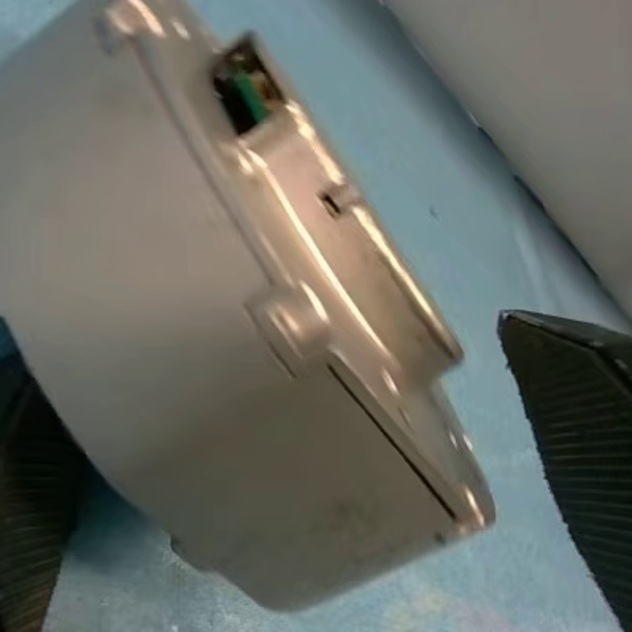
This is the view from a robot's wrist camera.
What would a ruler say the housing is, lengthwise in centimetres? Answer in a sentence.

That's around 8.5 cm.

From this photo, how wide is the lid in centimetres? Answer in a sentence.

I'd put it at 4.6 cm.

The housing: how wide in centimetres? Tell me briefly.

Around 4.6 cm across.

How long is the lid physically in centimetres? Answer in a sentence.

I'd put the lid at 8.5 cm.

